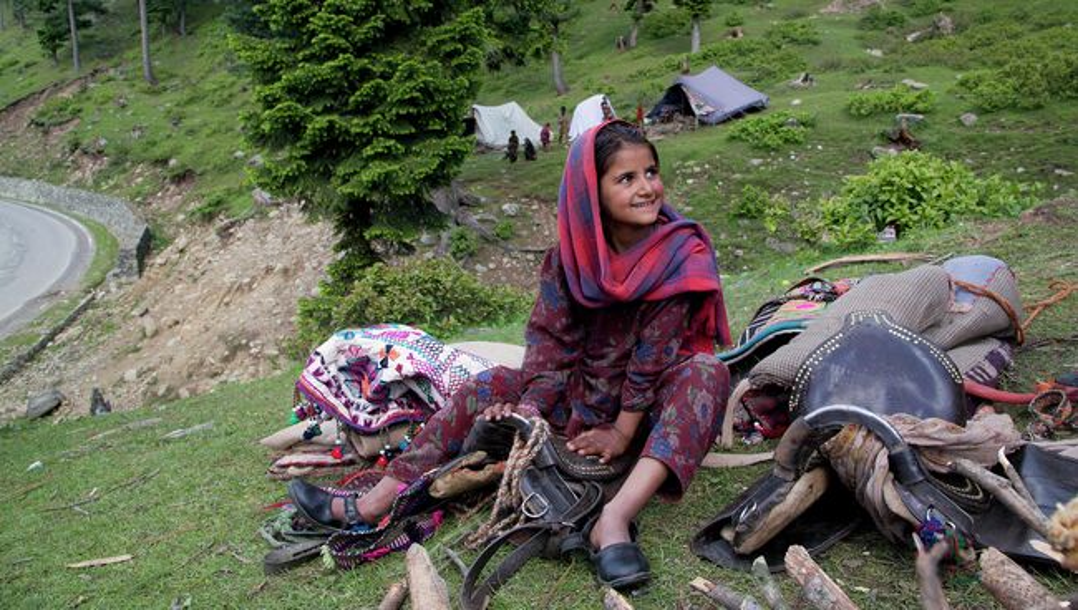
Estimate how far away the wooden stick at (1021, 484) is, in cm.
249.4
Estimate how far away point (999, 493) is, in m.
2.21
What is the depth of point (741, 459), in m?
3.44
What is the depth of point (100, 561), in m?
3.94
